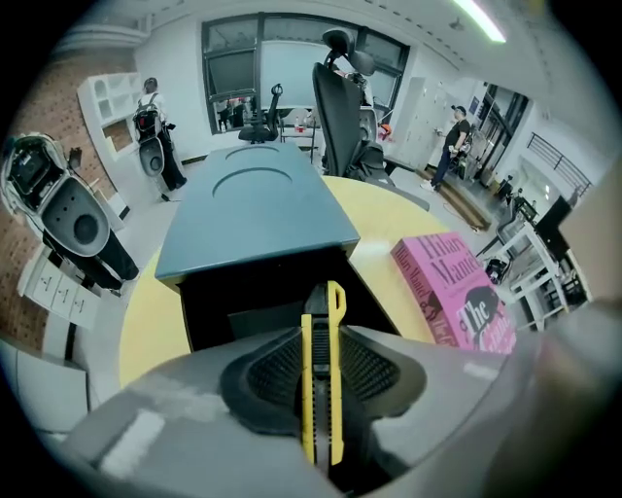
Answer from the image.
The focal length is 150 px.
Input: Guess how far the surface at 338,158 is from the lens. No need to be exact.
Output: 0.53 m, roughly.
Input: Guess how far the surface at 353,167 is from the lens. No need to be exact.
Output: 0.69 m, roughly.
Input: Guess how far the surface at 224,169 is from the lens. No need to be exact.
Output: 0.13 m, roughly.
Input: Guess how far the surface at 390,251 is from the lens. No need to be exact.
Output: 0.21 m, roughly.
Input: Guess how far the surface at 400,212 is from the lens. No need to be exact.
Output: 0.27 m, roughly.
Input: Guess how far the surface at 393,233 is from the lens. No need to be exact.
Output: 0.23 m, roughly.
